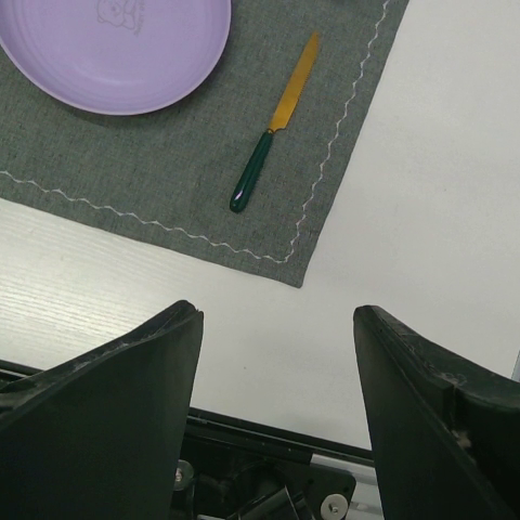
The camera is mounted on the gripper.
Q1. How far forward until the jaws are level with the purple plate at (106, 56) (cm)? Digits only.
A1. 29.8

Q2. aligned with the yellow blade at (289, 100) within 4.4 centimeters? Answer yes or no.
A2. No.

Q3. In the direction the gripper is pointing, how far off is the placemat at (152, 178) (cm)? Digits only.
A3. 22.7

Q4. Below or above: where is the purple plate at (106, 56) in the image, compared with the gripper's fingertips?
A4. Above.

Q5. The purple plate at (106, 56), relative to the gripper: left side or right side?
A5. left

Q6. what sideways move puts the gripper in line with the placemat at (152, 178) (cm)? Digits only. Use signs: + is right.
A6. -12.0

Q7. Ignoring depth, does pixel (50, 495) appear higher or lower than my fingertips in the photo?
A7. Lower.

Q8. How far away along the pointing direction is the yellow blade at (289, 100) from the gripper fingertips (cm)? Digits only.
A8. 30.3

